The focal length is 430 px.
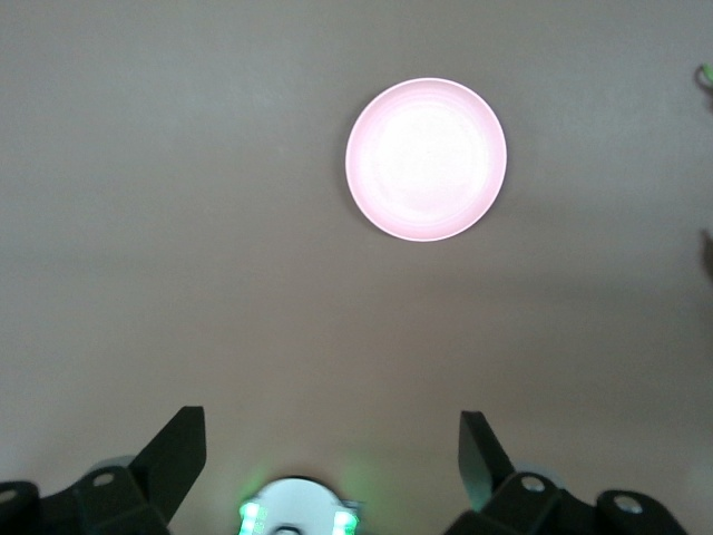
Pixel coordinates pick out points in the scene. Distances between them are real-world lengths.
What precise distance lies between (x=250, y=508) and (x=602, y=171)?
72.8cm

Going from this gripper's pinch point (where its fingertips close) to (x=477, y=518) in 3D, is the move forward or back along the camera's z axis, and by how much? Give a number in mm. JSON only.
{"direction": "back", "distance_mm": 78}

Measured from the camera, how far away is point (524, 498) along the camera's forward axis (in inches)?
3.90

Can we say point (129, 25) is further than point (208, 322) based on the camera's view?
No

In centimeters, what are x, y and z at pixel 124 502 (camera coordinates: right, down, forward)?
(-5.3, 5.2, 9.7)

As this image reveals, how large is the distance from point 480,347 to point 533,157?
27.3 cm

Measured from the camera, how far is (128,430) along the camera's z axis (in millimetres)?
706

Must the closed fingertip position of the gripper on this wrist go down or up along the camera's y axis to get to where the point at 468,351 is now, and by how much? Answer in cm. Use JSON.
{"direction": "down", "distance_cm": 5.5}

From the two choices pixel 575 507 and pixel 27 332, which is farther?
pixel 27 332

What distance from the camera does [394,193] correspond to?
22.33 inches

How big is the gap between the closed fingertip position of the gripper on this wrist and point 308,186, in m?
0.453

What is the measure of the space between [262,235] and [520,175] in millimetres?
355

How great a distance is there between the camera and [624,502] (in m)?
0.095

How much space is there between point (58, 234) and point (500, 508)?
702 mm

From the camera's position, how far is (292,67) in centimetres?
53.6

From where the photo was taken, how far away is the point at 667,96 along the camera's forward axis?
20.67 inches

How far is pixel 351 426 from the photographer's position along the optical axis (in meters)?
0.682

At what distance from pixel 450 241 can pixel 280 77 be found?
1.002 ft

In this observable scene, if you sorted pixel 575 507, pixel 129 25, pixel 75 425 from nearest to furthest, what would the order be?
pixel 575 507 < pixel 129 25 < pixel 75 425

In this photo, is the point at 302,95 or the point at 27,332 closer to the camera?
the point at 302,95

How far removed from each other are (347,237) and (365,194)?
69mm

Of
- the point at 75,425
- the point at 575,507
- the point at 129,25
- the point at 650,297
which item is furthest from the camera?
the point at 75,425

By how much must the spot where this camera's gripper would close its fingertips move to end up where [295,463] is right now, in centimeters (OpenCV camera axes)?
(-9.5, 25.2, 54.4)

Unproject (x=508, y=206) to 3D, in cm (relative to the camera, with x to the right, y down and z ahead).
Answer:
(19.7, -8.7, 57.2)

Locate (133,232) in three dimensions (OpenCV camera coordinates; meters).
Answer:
(-0.321, -0.056, 0.607)

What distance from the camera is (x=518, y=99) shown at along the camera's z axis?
534mm

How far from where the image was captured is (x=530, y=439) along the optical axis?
26.52 inches
